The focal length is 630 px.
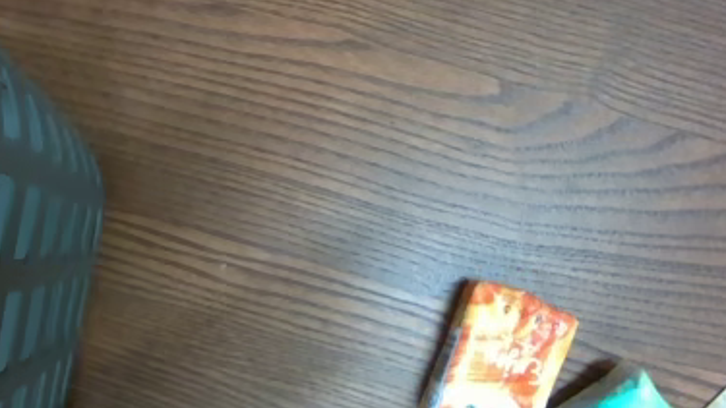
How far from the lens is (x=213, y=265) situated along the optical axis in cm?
32.9

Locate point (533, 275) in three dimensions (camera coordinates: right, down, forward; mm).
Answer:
(89, 39, 345)

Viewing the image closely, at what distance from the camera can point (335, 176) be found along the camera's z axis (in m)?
0.339

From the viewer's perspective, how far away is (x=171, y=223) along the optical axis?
329 millimetres

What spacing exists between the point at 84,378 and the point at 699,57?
373 mm

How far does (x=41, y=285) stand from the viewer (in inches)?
8.91

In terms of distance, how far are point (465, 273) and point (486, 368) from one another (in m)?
0.053

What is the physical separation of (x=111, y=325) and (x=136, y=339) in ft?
0.051

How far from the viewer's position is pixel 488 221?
0.345 meters

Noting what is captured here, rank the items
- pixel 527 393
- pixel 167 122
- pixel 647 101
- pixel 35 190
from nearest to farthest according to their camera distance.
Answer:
pixel 35 190 → pixel 527 393 → pixel 167 122 → pixel 647 101

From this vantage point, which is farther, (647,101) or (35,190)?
(647,101)

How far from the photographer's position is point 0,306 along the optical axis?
0.602 ft

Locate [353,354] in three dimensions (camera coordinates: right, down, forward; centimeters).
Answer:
(-0.6, 8.0, 33.2)

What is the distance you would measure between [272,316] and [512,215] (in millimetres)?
139

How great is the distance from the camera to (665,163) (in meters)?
0.357

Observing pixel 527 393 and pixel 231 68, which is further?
pixel 231 68

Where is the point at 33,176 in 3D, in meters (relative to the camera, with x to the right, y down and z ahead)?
(-0.112, -0.009, 0.204)

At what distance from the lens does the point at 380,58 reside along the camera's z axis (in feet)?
1.138

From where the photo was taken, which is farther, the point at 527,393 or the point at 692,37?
the point at 692,37

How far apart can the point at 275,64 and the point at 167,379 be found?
0.588 feet

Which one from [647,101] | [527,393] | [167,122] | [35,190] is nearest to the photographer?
[35,190]

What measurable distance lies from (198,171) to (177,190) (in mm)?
15

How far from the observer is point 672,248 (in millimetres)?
353
